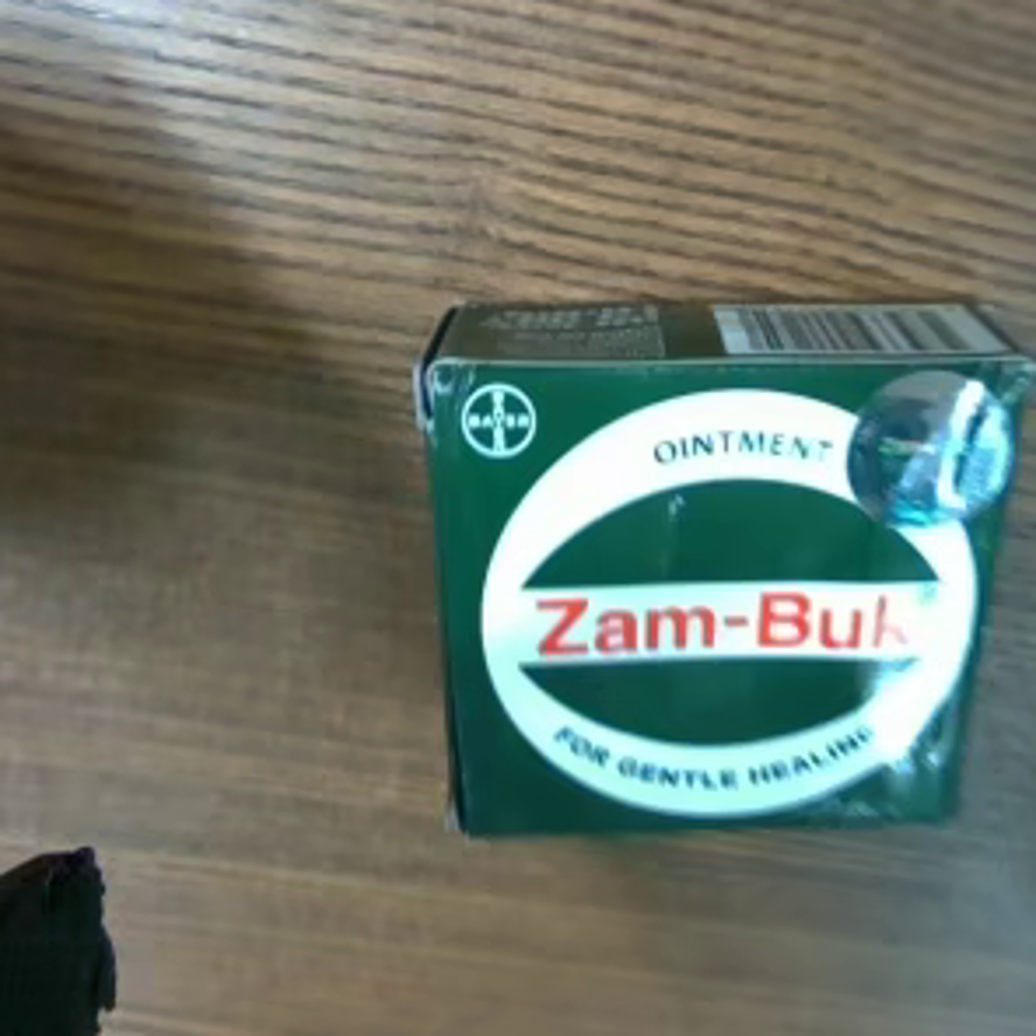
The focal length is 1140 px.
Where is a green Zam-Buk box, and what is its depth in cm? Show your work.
Location: (722, 470)
Edge pixels: (439, 568), (992, 568)
Span in pixels = 992 - 439 = 553 px
Real span ≈ 6.2 cm
Depth = focal length · real span / span in pixels = 1140 · 6.2 / 553 = 12.8 cm
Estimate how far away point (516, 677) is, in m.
0.131
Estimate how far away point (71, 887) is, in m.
0.091
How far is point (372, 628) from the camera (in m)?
0.160
